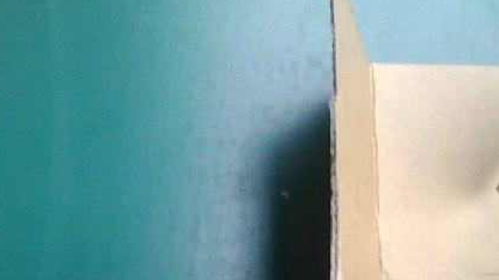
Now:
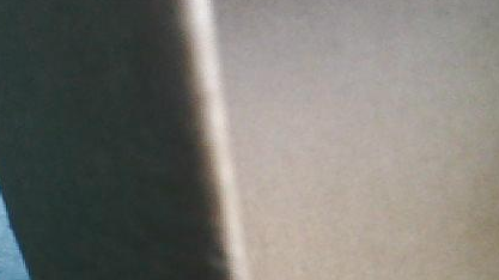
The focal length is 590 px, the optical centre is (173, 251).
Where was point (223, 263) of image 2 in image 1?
moved
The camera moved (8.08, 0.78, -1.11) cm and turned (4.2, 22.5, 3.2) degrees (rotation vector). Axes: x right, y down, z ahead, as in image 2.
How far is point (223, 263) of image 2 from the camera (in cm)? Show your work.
Same point in image 1: it moved, so can't triangulate
Estimated depth ≈ 7.3 cm
